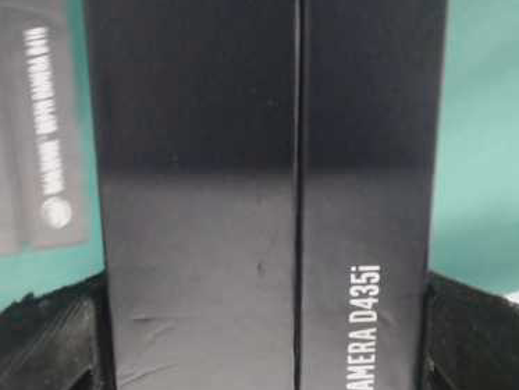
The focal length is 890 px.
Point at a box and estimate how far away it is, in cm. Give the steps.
Position in the image: (361, 332)
Edge pixels: (301, 242), (428, 245)
Size in the image = sqrt((428 - 301)**2 + (245 - 242)**2) = 127 px
Real size ~ 2.0 cm
Distance from the camera = focal length * real size / size in the image = 890 * 2.0 / 127 = 14.0 cm
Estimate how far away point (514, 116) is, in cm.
45.3
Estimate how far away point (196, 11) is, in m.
0.126
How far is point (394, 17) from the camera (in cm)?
12.8
